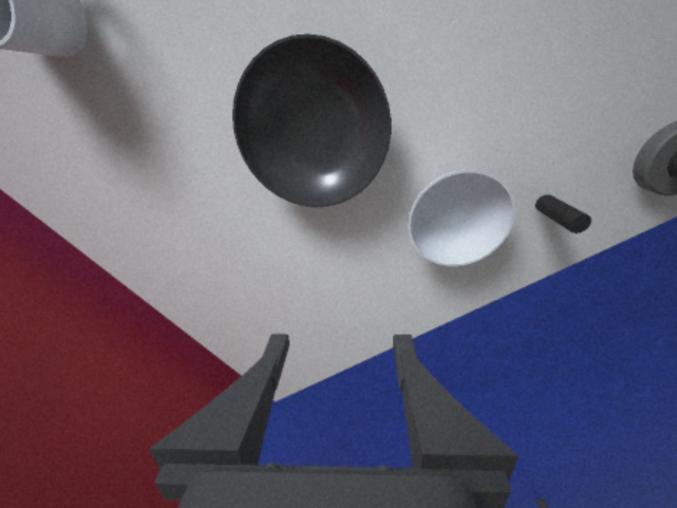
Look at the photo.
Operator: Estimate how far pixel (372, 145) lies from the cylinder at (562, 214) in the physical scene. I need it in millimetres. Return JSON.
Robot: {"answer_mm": 242}
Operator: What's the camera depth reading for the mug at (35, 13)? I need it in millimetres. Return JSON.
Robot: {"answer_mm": 275}
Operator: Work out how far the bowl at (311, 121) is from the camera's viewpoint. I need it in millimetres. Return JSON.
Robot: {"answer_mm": 350}
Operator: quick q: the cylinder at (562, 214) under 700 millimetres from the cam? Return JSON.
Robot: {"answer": true}
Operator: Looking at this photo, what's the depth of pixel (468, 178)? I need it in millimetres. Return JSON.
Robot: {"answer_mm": 356}
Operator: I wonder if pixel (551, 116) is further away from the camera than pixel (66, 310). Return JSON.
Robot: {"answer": false}
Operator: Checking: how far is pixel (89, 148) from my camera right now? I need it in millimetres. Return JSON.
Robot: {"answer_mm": 396}
